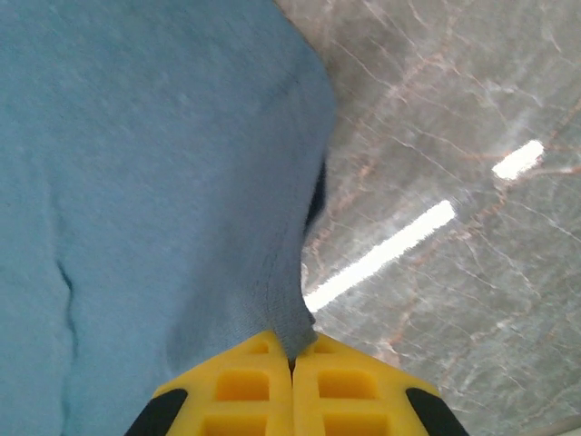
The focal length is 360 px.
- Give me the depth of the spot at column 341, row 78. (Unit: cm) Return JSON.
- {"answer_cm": 14.3}
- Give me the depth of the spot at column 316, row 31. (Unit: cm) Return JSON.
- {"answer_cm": 13.7}
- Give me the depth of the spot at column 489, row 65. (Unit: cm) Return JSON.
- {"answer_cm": 13.1}
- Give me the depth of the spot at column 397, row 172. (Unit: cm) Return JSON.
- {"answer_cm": 15.4}
